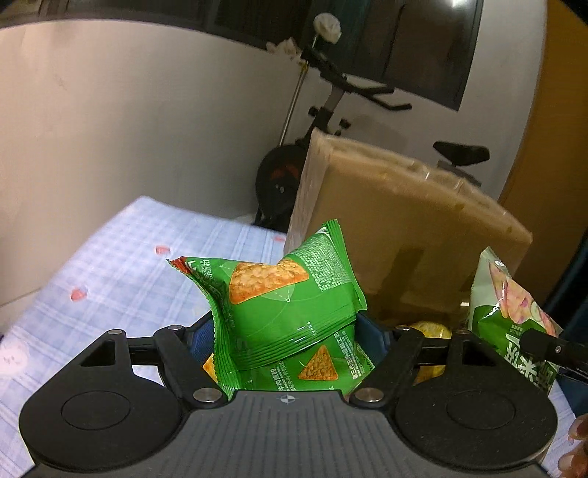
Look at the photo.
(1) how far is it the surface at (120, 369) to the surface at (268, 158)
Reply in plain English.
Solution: In the real scene, the surface at (120, 369) and the surface at (268, 158) are separated by 1429 mm, point to point.
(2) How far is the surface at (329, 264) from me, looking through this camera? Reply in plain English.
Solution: The range from the camera to the surface at (329, 264) is 136 mm.
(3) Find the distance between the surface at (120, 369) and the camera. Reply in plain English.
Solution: The z-distance from the camera to the surface at (120, 369) is 62 mm.
